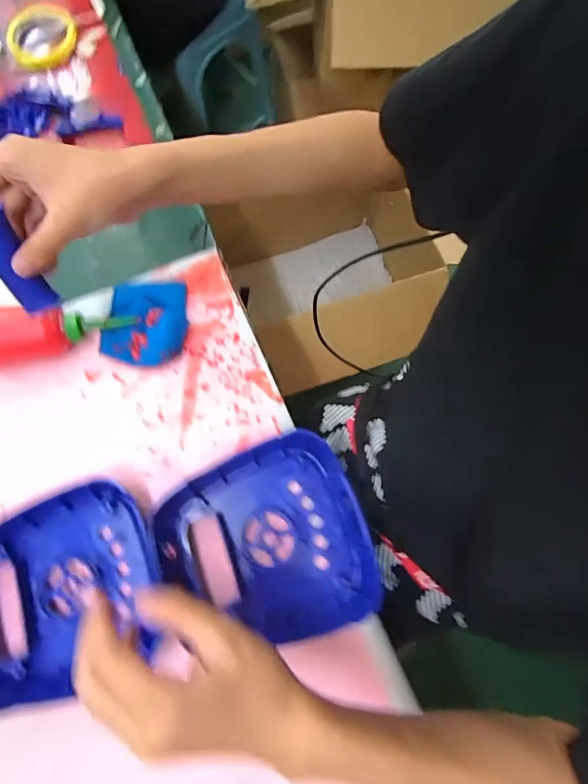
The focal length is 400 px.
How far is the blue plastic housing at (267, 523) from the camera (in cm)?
36.2
